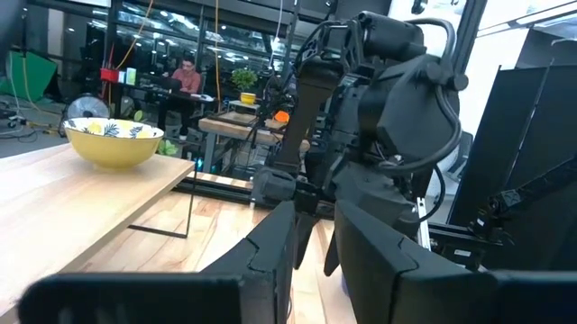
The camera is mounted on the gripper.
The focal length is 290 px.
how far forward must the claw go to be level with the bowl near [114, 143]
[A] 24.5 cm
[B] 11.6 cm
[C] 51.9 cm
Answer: A
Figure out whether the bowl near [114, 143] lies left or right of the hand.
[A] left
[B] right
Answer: A
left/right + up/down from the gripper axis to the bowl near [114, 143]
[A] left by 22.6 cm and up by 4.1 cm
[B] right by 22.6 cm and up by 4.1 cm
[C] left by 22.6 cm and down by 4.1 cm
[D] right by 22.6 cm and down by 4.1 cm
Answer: C
